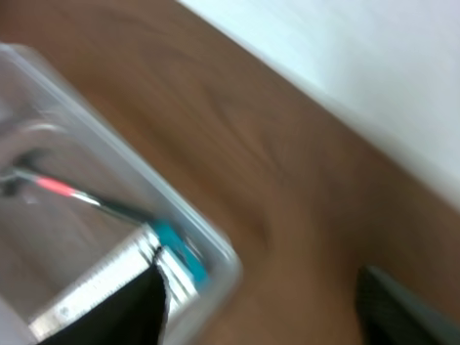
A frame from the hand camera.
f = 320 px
[request] Quick one: lateral offset from the jaws to the container @ (33, 240)? In centimetres, please. A rough figure will do.
[reply] left 24
[request] Would a 28 cm advance of the TCP along its approach vector fall short of the container @ (33, 240)? Return a boolean.
[reply] false
